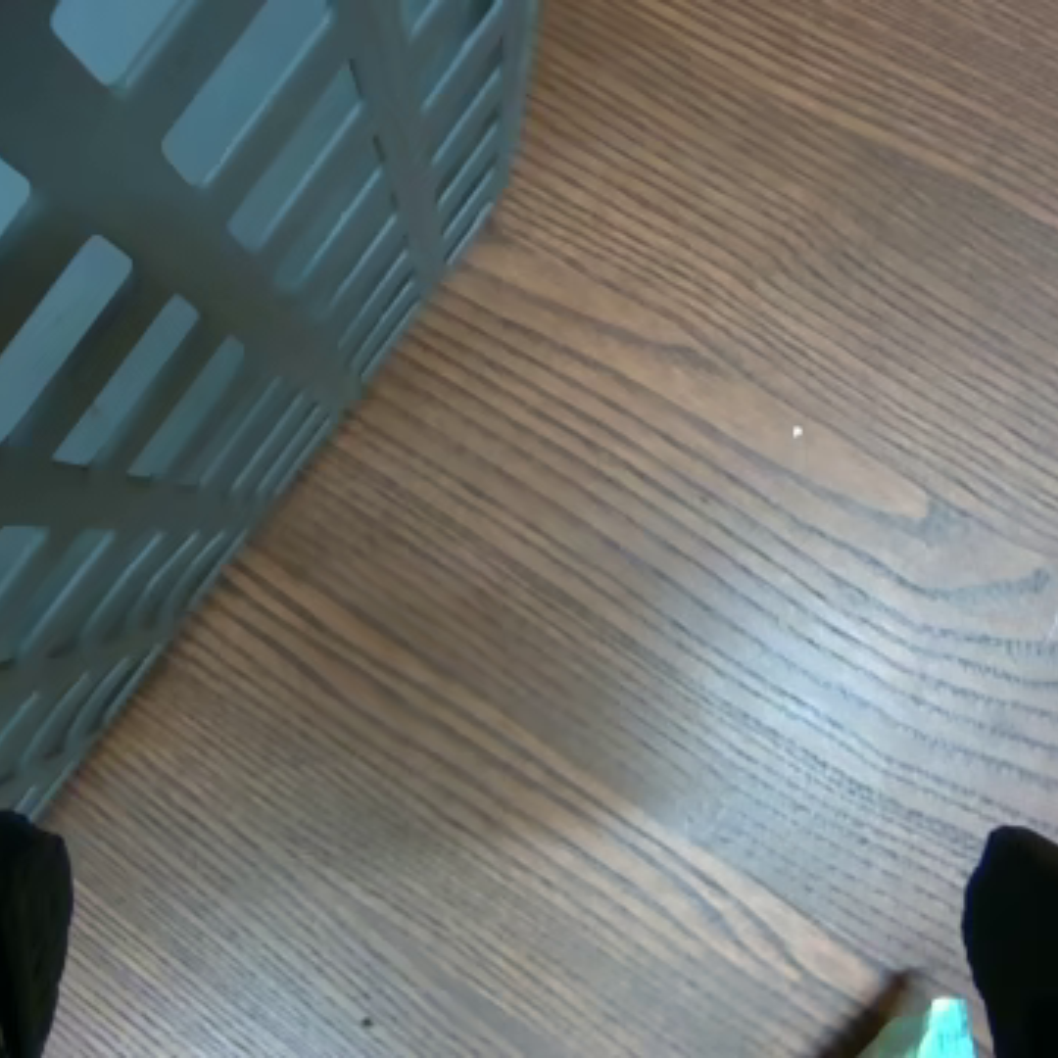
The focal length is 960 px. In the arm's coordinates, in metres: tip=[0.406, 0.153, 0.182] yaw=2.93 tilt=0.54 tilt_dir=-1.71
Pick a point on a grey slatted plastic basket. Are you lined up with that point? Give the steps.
Grey slatted plastic basket: pixel (4, 351)
Going straight down, the gripper lands at: (533, 701)
Error right in the picture: about -0.059 m
Error up in the picture: about 0.056 m
Picture right, in the arm's axes = (cos(yaw), sin(yaw)) = (cos(2.93), sin(2.93)) = (-0.978, 0.210)
Picture up, in the arm's axes = (-sin(yaw), cos(yaw)) = (-0.210, -0.978)
Move = error right * picture right + error up * picture up = -0.059 * (-0.978, 0.210) + 0.056 * (-0.210, -0.978) = (0.046, -0.067) m
Goal = tip + move = (0.406, 0.153) + (0.046, -0.067) = (0.452, 0.086) m
Length of the move = sqrt(0.046^2 + (-0.067)^2) = 0.081 m
Lined up (within 0.02 m)? 0.081 >= 0.02, so no
